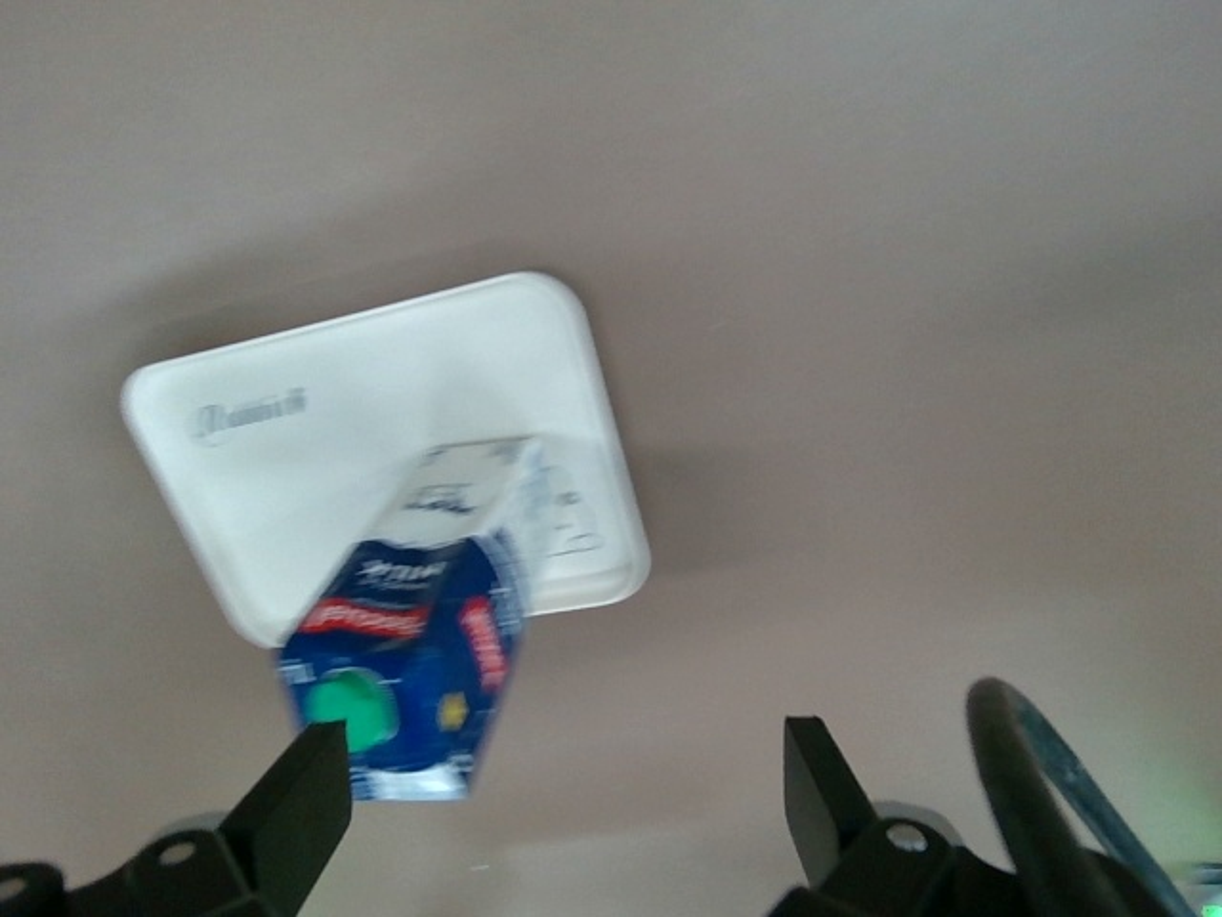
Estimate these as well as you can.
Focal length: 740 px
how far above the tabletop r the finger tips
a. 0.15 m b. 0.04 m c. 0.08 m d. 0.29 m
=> d
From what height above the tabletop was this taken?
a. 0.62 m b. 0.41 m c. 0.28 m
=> b
